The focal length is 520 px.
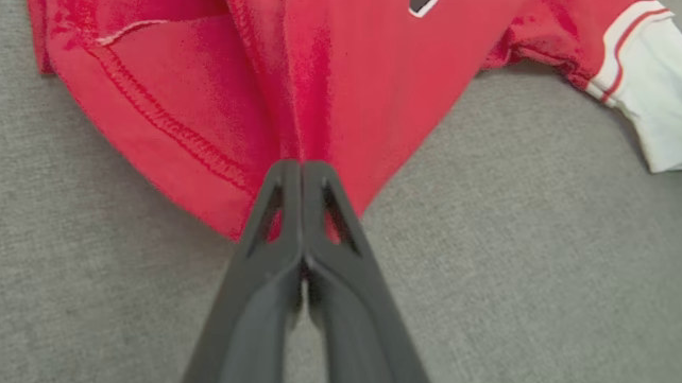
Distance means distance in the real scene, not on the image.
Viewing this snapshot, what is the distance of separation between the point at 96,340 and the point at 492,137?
185 millimetres

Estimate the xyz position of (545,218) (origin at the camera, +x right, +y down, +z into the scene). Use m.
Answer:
(0.090, 0.011, 0.235)

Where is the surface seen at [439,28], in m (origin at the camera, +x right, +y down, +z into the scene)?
(0.045, -0.074, 0.232)

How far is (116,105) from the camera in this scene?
15.1 cm

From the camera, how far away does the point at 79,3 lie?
16.6cm

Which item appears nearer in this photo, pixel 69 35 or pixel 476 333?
pixel 69 35

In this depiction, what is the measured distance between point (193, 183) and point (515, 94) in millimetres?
188

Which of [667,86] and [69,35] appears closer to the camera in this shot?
[69,35]

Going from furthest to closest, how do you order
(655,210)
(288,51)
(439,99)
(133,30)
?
(655,210)
(439,99)
(133,30)
(288,51)

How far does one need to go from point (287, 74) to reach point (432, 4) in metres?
0.125

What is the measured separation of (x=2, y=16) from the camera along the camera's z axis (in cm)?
16.6

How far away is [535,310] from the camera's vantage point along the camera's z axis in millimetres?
208

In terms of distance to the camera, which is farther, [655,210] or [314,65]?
[655,210]

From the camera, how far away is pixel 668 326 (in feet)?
0.779

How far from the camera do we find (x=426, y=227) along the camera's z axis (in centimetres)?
20.2

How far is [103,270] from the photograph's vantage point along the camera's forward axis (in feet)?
0.478

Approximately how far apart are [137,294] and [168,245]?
17 mm

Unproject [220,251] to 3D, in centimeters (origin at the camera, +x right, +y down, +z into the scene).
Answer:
(-3.7, 1.9, 16.3)

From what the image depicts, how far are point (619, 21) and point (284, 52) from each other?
0.236m

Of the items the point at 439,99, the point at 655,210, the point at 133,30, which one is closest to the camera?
the point at 133,30

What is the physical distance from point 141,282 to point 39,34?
0.304 feet

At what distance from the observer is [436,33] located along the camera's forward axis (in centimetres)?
22.8

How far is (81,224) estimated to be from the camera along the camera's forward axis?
14.8 cm
